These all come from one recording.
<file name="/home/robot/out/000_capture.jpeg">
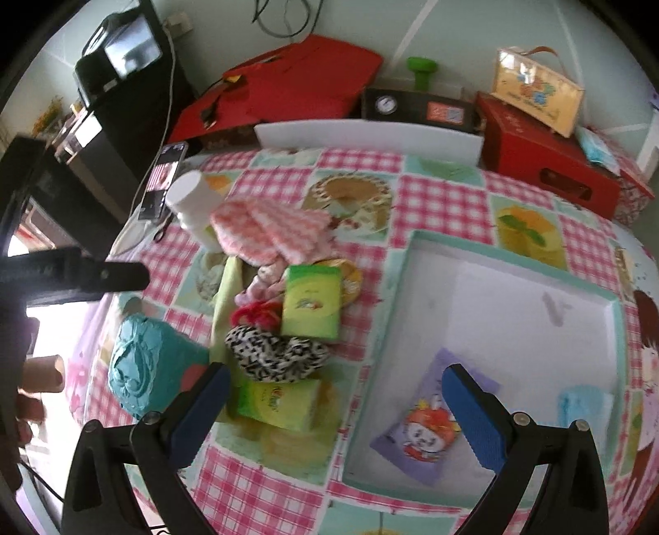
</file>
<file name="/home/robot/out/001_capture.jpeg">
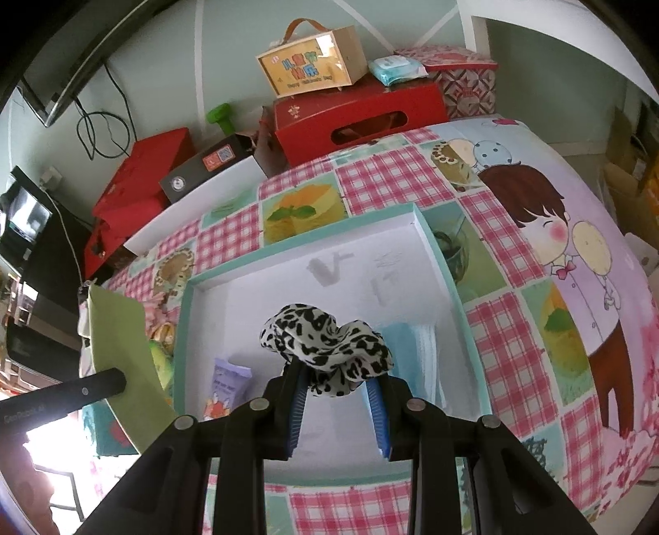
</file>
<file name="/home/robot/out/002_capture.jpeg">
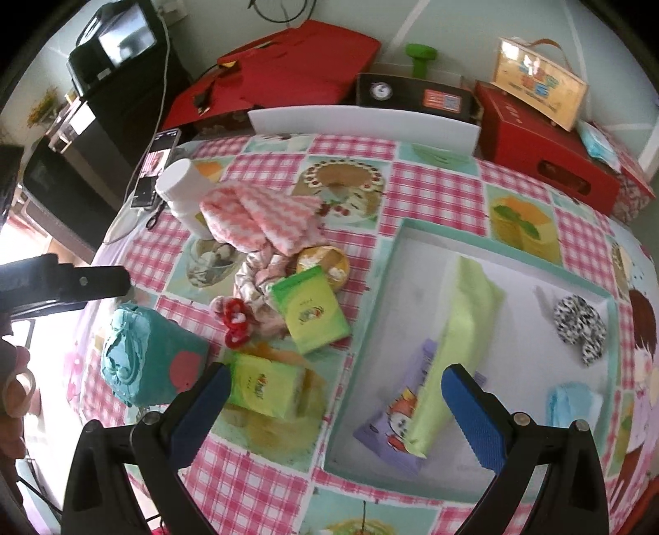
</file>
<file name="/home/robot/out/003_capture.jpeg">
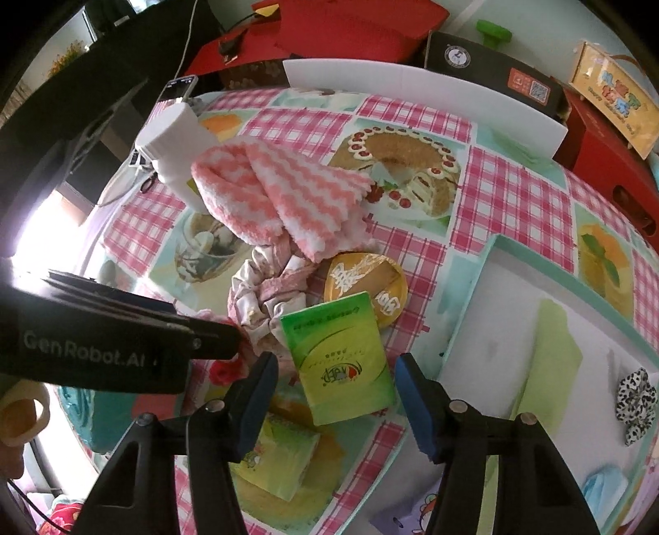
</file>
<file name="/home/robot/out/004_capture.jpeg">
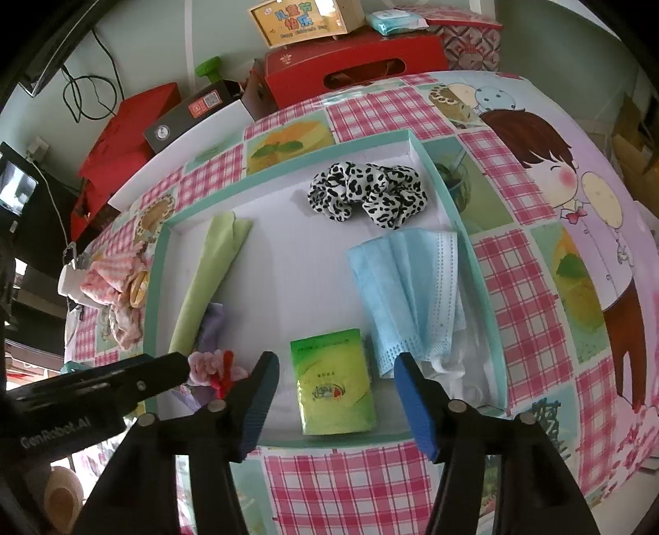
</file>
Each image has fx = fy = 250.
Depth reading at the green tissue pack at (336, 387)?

14.2 cm

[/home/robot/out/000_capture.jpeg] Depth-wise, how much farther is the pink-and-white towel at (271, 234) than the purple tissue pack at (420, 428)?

8.3 cm

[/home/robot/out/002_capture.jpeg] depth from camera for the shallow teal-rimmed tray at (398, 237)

22.9 cm

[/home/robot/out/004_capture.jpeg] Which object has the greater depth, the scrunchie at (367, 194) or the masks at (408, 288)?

The scrunchie

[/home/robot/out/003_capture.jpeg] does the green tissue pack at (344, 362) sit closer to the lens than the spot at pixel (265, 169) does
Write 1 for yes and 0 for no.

1

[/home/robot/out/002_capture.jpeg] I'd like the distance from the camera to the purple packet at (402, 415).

16.8 cm

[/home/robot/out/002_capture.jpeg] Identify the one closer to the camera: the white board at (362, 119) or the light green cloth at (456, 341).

The light green cloth

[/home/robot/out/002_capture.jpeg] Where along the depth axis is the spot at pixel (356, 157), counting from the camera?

30.9 cm

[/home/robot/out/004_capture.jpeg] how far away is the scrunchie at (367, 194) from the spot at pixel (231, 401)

15.5 cm

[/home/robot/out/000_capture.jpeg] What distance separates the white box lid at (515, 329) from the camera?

19.7 cm

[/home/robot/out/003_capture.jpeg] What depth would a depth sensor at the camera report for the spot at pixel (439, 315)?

15.3 cm

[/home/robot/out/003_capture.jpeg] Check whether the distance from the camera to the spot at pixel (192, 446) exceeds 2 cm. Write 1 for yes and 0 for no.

1

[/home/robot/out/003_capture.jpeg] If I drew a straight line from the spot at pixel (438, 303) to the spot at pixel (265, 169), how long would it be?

14.6 cm

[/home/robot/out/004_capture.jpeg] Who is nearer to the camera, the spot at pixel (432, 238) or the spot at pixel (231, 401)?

The spot at pixel (231, 401)

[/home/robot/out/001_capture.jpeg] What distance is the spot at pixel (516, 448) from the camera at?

4.8 cm

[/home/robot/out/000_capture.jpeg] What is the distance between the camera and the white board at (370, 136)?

35.3 cm

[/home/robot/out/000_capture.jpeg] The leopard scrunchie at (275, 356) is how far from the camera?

15.7 cm

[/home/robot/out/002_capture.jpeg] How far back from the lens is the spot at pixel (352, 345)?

21.7 cm

